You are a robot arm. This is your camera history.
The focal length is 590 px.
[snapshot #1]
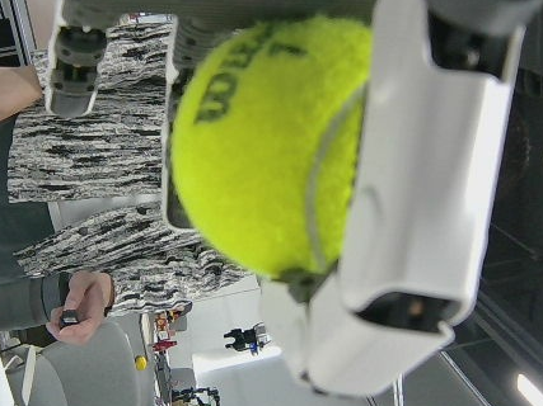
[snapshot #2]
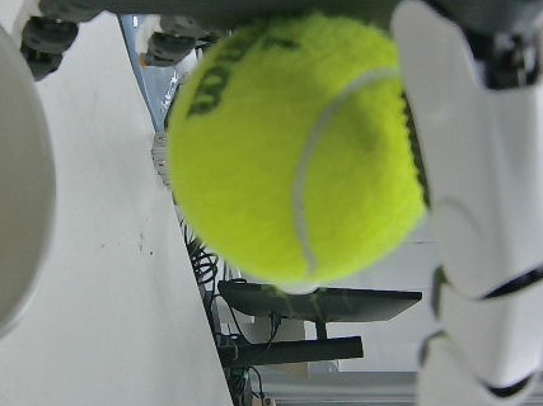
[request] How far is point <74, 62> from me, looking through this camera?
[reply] Around 44.5 cm
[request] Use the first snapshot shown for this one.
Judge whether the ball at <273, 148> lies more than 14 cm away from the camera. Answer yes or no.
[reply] No
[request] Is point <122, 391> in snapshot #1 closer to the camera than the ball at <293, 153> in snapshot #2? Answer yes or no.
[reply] No
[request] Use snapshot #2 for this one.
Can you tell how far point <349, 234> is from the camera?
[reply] Around 11.3 cm
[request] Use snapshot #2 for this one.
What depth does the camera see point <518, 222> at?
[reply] Around 8.0 cm
